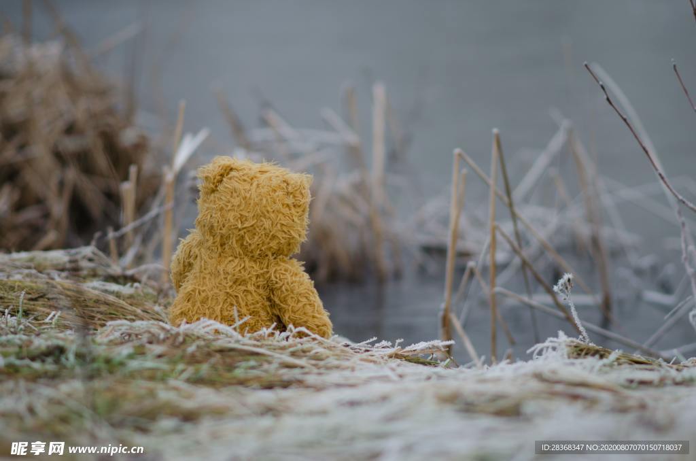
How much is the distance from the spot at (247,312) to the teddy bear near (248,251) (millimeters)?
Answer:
60 millimeters.
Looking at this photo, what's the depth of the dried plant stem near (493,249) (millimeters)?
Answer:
1185 millimeters.
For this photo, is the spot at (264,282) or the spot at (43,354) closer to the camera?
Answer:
The spot at (43,354).
